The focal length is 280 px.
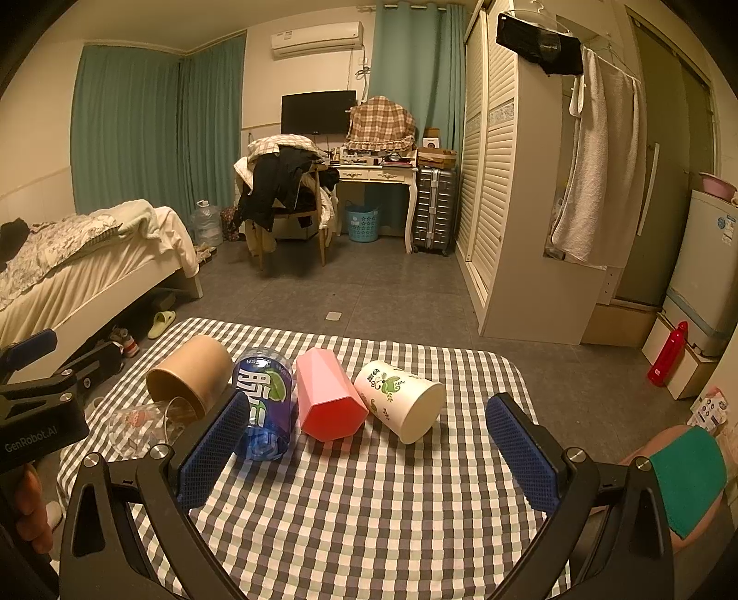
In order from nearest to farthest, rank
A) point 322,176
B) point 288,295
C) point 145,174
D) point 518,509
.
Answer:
point 518,509 → point 288,295 → point 322,176 → point 145,174

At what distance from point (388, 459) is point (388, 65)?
286.8 centimetres

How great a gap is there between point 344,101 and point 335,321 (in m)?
2.067

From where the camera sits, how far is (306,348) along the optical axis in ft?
1.326

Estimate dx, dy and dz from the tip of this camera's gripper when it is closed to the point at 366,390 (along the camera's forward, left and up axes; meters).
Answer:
(0.155, 0.003, -0.047)

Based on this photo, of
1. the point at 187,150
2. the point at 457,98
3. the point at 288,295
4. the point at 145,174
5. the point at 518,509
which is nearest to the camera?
the point at 518,509

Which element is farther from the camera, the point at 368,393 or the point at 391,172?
the point at 391,172

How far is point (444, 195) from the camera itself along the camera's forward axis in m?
2.033

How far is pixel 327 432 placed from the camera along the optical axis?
0.261 metres

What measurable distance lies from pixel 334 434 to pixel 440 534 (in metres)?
0.144

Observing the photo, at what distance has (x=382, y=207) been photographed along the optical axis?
2500mm

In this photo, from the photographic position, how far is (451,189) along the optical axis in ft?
6.589

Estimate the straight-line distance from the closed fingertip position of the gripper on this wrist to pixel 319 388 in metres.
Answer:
0.144

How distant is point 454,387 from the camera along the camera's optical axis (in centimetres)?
34.4

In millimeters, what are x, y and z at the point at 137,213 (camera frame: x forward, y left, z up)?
(962, 1095, 453)

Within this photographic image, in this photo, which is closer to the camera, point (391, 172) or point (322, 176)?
point (322, 176)

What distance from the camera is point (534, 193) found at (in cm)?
93.2

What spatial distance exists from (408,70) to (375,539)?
114.04 inches

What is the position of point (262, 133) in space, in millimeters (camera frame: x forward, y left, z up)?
(2386, 1092, 1819)

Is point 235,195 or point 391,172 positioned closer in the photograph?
point 391,172

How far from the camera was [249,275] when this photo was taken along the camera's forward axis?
184.1cm

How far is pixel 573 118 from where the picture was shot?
733mm

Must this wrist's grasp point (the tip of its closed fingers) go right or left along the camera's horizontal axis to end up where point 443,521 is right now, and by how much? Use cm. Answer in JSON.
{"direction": "right", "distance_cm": 6.5}

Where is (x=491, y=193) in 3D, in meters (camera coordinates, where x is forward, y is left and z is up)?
(1.453, -0.714, 0.674)

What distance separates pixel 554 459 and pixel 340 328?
51.24 inches

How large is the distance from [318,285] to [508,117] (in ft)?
4.794

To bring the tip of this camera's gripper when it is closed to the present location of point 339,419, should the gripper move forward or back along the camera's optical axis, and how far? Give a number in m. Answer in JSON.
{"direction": "forward", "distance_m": 0.129}
